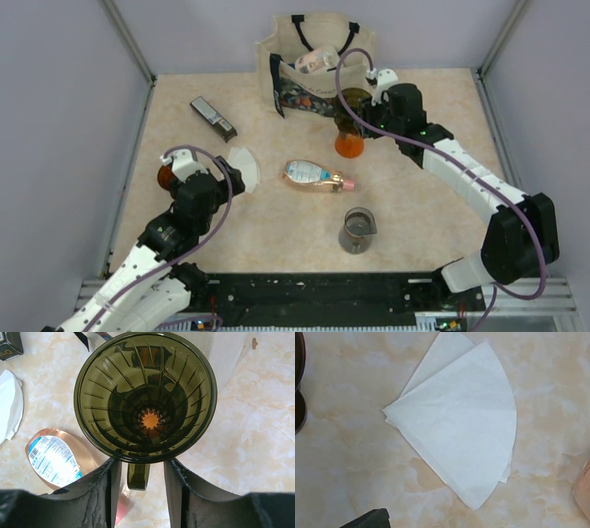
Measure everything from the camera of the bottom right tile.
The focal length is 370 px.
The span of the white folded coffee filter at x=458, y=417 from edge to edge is 11.9cm.
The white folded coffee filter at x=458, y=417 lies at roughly 31.9cm from the camera.
